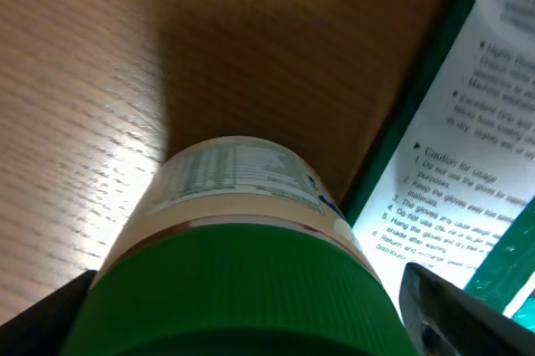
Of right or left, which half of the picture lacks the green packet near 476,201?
Left.
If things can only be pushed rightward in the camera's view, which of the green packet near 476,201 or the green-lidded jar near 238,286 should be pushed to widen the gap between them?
The green packet.
